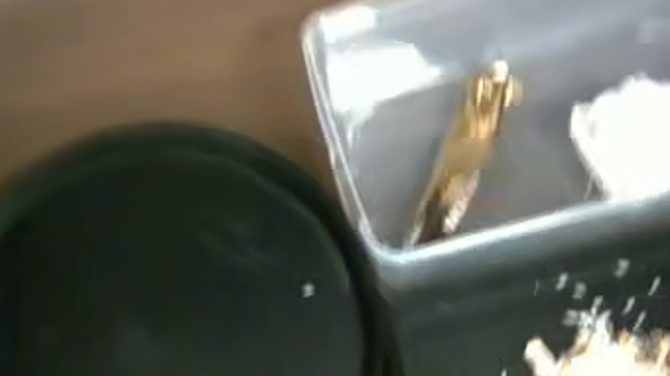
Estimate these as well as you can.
the crinkled gold-brown wrapper at (464, 150) depth (from camera) - 18.9 inches.
the crumpled white tissue at (641, 130) → the crinkled gold-brown wrapper at (464, 150) length - 4.5 inches.
3D distance between the point at (607, 85) and the point at (383, 168) - 7.2 inches.
